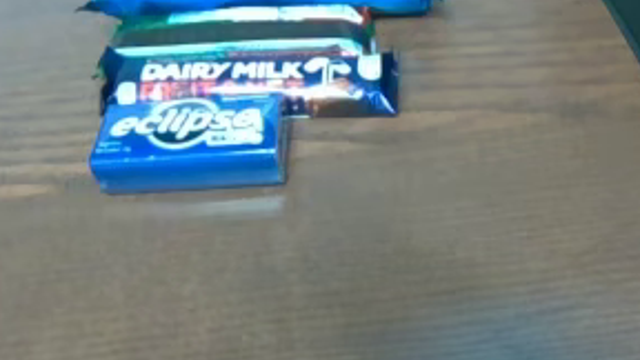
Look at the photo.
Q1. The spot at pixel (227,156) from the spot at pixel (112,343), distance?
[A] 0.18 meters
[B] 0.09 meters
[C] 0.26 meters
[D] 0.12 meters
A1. [B]

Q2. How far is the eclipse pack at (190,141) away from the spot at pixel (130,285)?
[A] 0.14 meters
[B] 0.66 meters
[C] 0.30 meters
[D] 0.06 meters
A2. [D]

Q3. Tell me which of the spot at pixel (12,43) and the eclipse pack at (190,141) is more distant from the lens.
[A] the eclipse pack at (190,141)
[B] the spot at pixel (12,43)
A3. [B]

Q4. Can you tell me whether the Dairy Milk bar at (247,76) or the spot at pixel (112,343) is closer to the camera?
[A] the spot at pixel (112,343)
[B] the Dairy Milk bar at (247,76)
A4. [A]

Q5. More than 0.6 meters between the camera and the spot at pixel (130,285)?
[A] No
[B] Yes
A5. [A]

